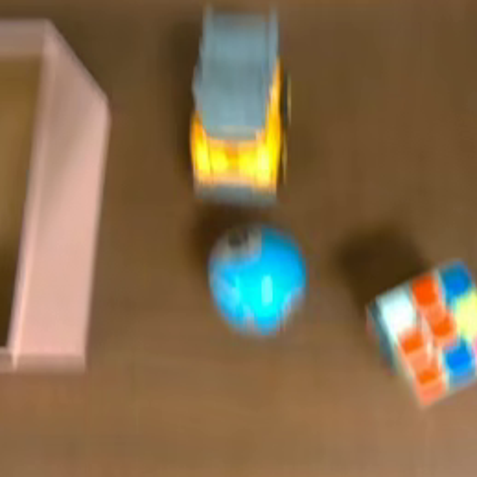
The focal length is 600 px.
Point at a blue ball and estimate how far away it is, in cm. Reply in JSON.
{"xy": [255, 264], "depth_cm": 34.7}
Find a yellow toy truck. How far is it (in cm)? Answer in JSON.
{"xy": [238, 85], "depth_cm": 35.8}
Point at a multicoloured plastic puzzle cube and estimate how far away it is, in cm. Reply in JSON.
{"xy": [435, 326], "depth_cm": 33.4}
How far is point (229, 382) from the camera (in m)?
0.39
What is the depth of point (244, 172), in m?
0.38
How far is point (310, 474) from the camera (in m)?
0.37
